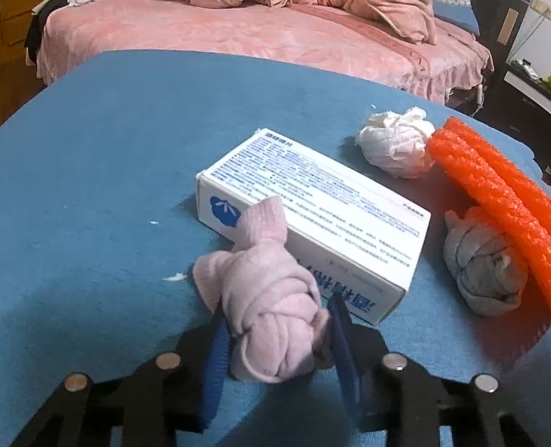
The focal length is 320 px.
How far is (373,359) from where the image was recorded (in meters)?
0.078

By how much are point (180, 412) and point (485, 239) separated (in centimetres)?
15.4

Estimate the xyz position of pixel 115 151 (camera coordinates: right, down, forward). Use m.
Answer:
(-0.110, -0.050, 0.193)

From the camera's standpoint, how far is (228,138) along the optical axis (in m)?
0.214

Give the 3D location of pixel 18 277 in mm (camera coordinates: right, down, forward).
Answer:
(-134, 27, 121)

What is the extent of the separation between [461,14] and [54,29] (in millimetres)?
1965

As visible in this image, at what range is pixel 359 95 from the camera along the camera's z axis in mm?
296

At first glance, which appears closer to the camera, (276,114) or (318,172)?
(318,172)

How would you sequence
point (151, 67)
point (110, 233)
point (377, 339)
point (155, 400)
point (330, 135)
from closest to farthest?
point (155, 400), point (377, 339), point (110, 233), point (330, 135), point (151, 67)

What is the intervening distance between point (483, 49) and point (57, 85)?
191.4 cm

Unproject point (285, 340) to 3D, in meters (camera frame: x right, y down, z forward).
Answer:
(0.003, 0.037, 0.094)

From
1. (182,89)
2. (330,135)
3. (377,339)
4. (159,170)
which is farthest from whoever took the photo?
(182,89)

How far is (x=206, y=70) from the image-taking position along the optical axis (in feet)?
0.958

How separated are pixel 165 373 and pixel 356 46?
72.9 centimetres

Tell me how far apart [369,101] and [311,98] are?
0.205 feet

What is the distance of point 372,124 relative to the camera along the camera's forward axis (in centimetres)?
20.3

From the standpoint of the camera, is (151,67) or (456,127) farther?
(151,67)

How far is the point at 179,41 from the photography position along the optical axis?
46.3cm

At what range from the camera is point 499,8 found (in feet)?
3.920

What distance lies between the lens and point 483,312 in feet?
0.458

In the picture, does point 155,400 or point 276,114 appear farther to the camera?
point 276,114

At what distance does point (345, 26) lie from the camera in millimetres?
736

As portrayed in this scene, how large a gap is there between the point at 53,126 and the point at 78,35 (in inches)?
24.59
